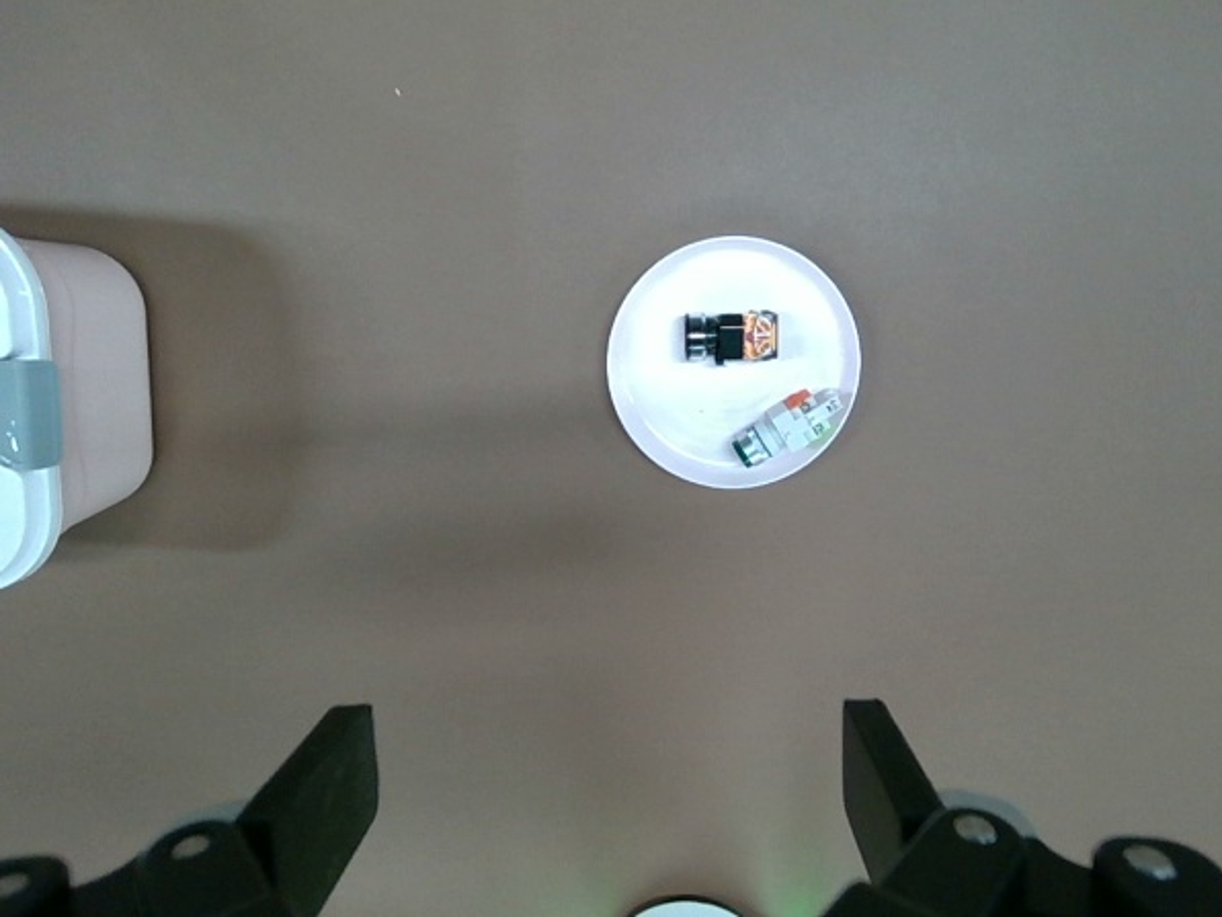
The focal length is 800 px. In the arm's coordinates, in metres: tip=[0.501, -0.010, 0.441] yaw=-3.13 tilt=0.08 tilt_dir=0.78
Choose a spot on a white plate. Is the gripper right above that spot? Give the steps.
White plate: pixel (681, 409)
Where the gripper would land: (675, 405)
Offset right in the image ≈ 0.005 m
Offset up in the image ≈ -0.003 m
Image right, in the arm's axes = (cos(yaw), sin(yaw)) = (cos(-3.13), sin(-3.13)) = (-1.000, -0.012)
Image up, in the arm's axes = (-sin(yaw), cos(yaw)) = (0.012, -1.000)
Move = offset right · image right + offset up · image up = 0.005 · (-1.000, -0.012) + (-0.003) · (0.012, -1.000) = (-0.005, 0.003) m
Goal = tip + move = (0.501, -0.010) + (-0.005, 0.003) = (0.496, -0.007) m
Distance to move = √((-0.005)² + 0.003²) = 0.006 m
Lined up (within 0.02 m)? 0.006 < 0.02, so yes
